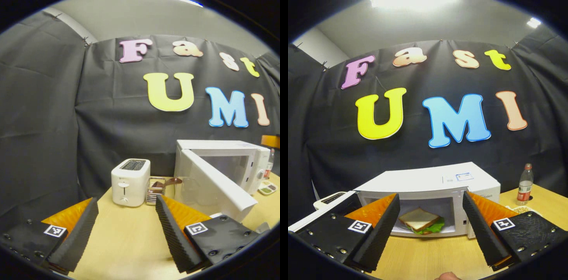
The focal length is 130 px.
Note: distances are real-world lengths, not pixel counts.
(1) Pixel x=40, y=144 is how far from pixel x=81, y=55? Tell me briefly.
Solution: Best guess: 91.0 cm.
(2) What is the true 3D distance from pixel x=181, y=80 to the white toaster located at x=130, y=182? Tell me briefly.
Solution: 77.3 cm or so.
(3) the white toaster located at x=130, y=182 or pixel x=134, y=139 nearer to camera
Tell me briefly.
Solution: Going with the white toaster located at x=130, y=182.
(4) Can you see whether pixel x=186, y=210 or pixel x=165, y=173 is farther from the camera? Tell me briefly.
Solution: I'd go with pixel x=165, y=173.
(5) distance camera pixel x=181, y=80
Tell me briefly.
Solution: Around 73.2 cm.
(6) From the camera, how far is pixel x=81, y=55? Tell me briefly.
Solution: It's roughly 76.0 cm from the lens.
